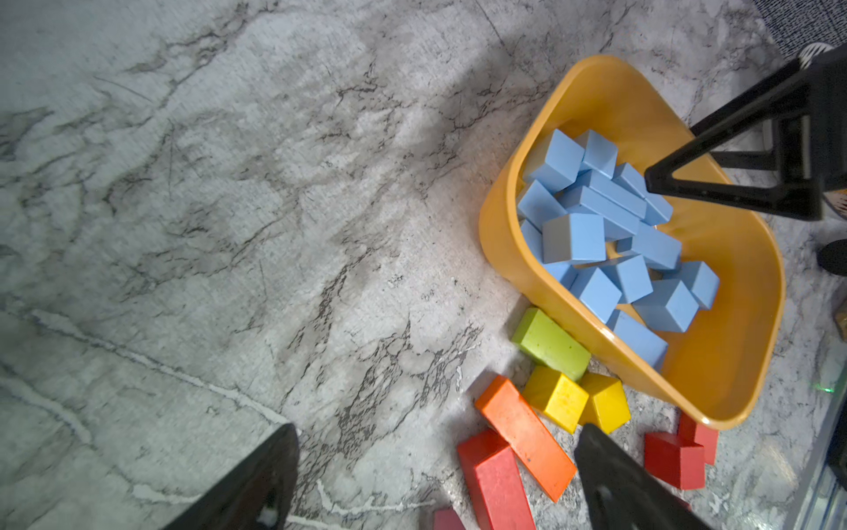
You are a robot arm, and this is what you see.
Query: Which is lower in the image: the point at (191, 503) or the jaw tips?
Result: The point at (191, 503).
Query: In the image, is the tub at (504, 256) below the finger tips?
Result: No.
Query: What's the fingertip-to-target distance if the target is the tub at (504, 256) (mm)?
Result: Around 119mm.
